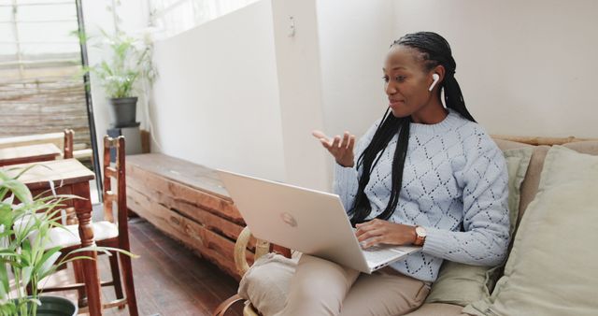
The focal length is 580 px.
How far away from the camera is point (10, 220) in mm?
1437

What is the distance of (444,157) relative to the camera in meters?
1.69

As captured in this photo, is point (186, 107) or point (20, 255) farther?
point (186, 107)

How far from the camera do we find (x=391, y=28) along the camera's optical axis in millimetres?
2592

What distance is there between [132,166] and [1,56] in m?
2.11

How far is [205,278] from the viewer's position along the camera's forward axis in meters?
3.37

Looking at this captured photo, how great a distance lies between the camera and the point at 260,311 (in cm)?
172

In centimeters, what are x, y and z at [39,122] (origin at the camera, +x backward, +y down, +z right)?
(-573, -35, -257)

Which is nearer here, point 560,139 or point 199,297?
point 560,139

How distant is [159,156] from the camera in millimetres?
5125

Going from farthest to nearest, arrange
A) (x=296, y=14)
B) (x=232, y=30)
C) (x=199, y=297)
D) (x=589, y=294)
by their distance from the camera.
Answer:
(x=232, y=30) > (x=199, y=297) > (x=296, y=14) > (x=589, y=294)

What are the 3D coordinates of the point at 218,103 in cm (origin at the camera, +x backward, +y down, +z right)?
(-406, -38, -57)

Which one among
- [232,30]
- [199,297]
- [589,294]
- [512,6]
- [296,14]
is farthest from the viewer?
[232,30]

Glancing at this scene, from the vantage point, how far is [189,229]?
11.5 feet

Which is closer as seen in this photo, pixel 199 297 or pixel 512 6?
pixel 512 6

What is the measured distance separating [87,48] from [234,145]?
2.66m

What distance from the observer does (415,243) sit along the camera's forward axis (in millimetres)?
1559

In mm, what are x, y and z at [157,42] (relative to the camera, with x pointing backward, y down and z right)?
(-5250, -1045, -1282)

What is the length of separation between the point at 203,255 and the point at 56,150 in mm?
1158

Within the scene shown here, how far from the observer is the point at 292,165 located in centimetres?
276

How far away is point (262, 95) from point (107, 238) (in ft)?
4.06

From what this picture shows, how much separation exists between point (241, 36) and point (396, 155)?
207 cm

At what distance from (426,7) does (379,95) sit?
1.48ft
